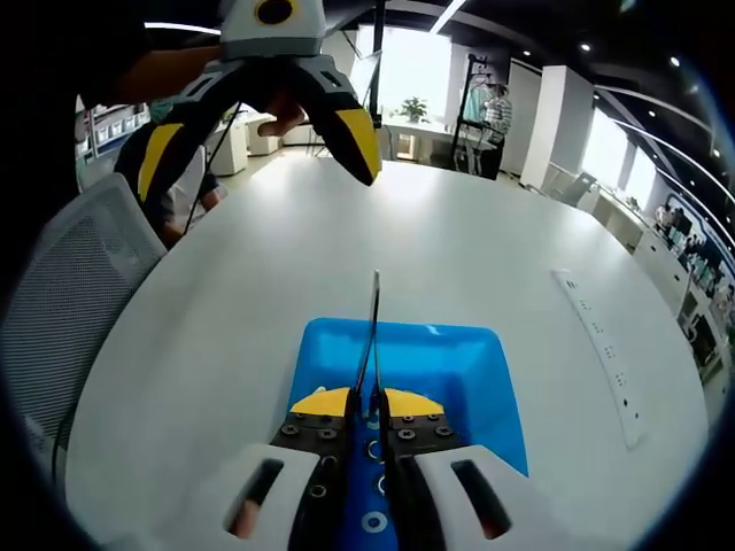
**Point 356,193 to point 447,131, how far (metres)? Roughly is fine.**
Approximately 1.99 metres.

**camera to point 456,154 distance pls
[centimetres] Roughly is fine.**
Approximately 196 centimetres.

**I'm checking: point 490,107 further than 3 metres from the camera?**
No.

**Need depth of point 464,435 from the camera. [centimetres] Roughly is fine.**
Approximately 13 centimetres.

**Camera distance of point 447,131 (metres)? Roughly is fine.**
Approximately 1.83 metres.

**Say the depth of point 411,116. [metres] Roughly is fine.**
Approximately 2.47 metres.

